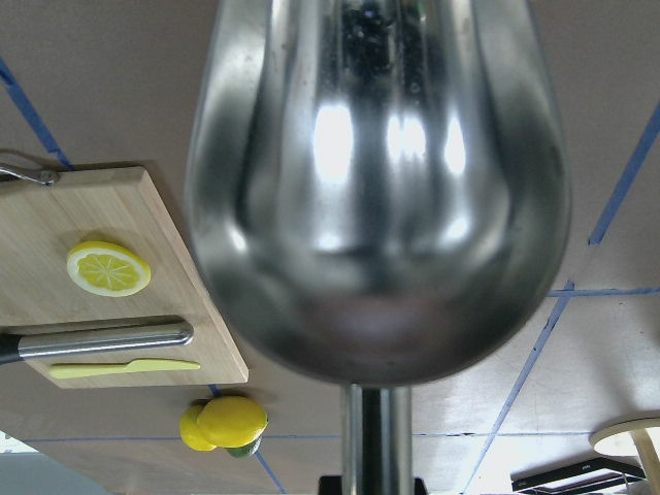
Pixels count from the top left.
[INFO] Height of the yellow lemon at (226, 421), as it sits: 59 mm
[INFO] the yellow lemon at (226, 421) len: 90 mm
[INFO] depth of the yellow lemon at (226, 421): 619 mm
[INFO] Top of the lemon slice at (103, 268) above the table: 37 mm
